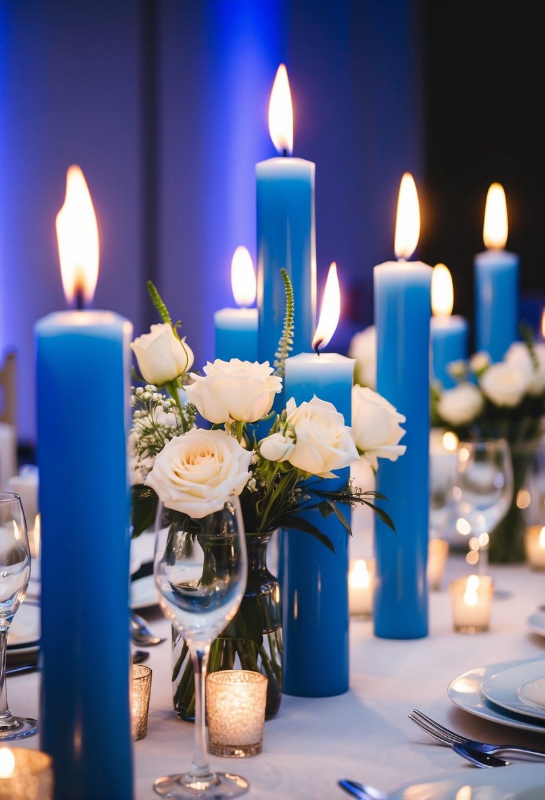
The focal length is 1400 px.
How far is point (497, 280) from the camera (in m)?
1.967
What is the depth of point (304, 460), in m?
1.096
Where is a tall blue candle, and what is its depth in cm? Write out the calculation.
Location: (409, 402)
Edge pixels: (403, 636), (406, 175)
Apparent span = sqrt((406 - 403)**2 + (636 - 175)**2) = 461 px
Actual span ~ 46.2 cm
Depth = focal length * actual span / apparent span = 1400 * 46.2 / 461 = 140.3 cm
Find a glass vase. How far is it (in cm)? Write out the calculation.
Location: (241, 637)
Edge pixels: (192, 720), (271, 533)
Apparent span = sqrt((271 - 192)**2 + (720 - 533)**2) = 203 px
Actual span ~ 16.5 cm
Depth = focal length * actual span / apparent span = 1400 * 16.5 / 203 = 113.8 cm
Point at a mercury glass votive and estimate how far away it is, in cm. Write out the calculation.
Location: (236, 712)
Edge pixels: (235, 756), (236, 670)
Apparent span = sqrt((236 - 235)**2 + (756 - 670)**2) = 86 px
Actual span ~ 6.6 cm
Depth = focal length * actual span / apparent span = 1400 * 6.6 / 86 = 107.4 cm
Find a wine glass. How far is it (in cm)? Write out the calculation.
Location: (482, 491)
Edge pixels: (478, 570), (486, 439)
Apparent span = sqrt((486 - 478)**2 + (570 - 439)**2) = 131 px
Actual span ~ 15.1 cm
Depth = focal length * actual span / apparent span = 1400 * 15.1 / 131 = 161.4 cm
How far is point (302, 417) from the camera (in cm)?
110.8
